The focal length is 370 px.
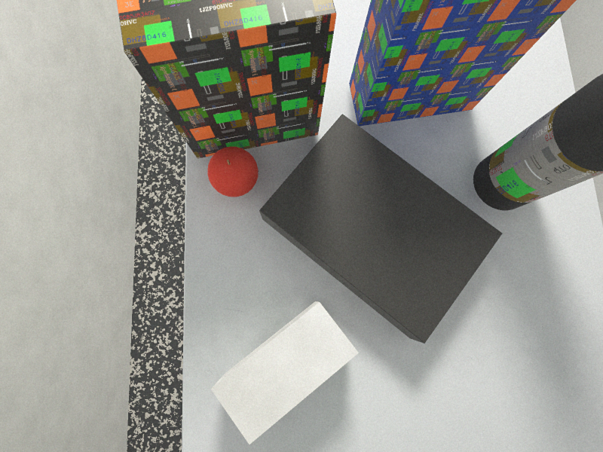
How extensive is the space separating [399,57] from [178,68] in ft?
0.670

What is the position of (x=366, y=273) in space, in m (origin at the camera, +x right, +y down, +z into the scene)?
(0.071, 0.052, 0.405)

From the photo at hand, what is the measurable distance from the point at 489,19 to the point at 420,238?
21.6 centimetres

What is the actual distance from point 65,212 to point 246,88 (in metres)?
0.638

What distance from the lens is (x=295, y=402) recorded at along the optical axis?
1.171 ft

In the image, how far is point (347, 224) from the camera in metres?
0.415

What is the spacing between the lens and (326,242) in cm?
41.1

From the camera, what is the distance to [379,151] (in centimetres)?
43.2

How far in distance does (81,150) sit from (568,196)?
94.9 centimetres

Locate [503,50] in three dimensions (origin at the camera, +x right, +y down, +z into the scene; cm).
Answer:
(20.3, -17.7, 37.2)

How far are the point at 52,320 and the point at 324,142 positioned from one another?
66.4 centimetres

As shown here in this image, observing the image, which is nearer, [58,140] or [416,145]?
[416,145]

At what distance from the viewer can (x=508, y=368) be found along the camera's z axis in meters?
0.439

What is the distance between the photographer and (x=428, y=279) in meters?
0.405

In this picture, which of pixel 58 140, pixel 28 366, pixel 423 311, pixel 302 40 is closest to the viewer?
pixel 302 40

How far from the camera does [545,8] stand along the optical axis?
0.321m

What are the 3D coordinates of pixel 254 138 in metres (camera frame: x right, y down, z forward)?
(-0.058, -0.108, 0.459)

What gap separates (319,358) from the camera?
14.38 inches

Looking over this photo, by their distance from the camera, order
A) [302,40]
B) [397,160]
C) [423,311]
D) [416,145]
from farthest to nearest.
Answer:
[416,145] → [397,160] → [423,311] → [302,40]

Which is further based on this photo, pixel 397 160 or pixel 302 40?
pixel 397 160

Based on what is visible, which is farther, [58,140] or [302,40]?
[58,140]

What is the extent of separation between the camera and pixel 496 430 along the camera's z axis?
1.396 ft

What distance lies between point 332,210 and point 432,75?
180 millimetres
